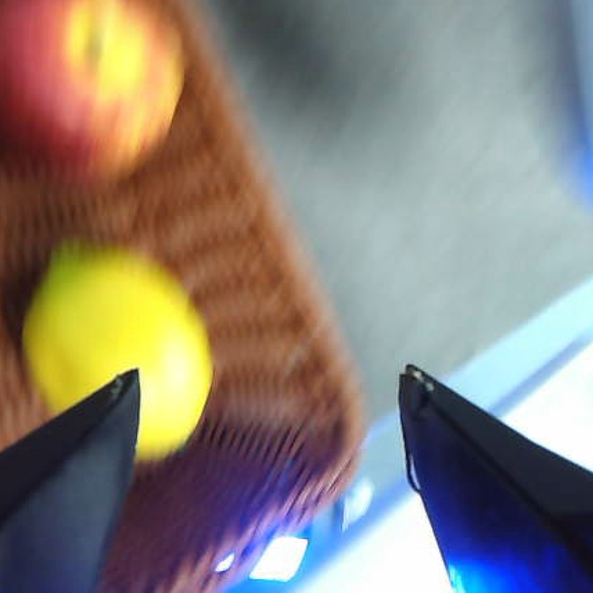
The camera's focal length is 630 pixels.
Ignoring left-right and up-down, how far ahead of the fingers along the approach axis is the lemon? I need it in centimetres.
8.6 centimetres
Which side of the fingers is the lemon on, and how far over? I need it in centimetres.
5.5 centimetres left
